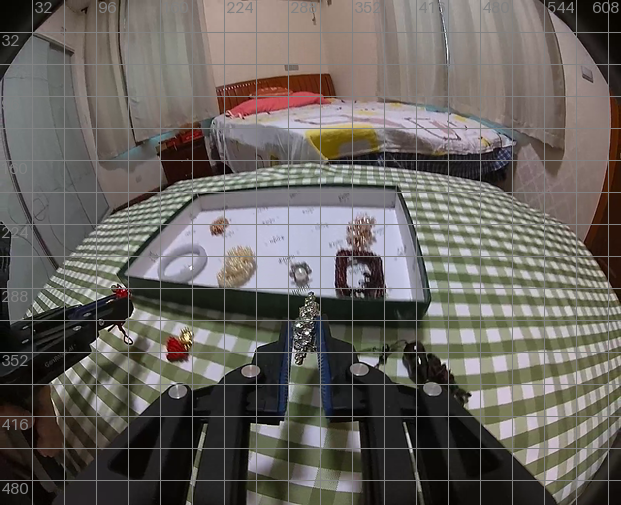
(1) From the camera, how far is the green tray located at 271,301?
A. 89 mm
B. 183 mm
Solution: B
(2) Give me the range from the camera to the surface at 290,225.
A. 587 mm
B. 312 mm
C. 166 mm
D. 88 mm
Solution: B
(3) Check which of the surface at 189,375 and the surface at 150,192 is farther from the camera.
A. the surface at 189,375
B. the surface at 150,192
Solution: B
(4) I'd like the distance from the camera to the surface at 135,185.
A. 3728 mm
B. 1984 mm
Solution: B
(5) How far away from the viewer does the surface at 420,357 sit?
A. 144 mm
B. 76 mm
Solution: A
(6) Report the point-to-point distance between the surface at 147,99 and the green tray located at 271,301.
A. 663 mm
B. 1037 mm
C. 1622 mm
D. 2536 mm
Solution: D
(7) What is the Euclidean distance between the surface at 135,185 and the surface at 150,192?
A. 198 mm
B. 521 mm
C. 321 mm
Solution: A
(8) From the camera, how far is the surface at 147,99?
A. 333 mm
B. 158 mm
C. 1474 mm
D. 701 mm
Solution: C
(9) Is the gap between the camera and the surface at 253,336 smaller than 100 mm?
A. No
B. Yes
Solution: A
